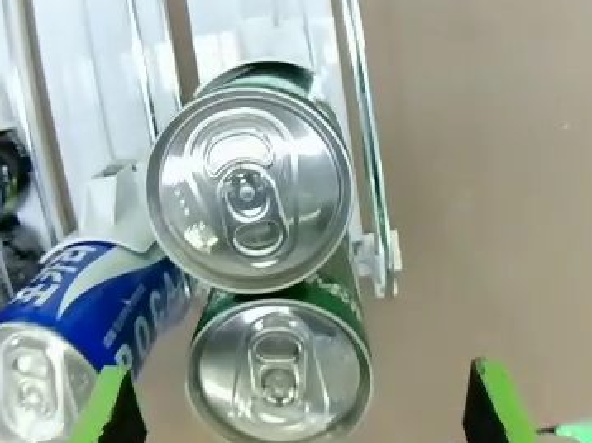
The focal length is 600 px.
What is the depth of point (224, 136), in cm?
14.2
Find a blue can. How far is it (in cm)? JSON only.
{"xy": [101, 303], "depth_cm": 18.3}
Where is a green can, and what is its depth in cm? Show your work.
Pixel: (280, 382)
Endpoints: (187, 387), (366, 338)
Apparent span = sqrt((366 - 187)**2 + (387 - 338)**2) = 186 px
Actual span ~ 5.1 cm
Depth = focal length * actual span / apparent span = 600 * 5.1 / 186 = 16.5 cm
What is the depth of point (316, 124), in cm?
14.3
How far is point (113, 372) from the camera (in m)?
0.12
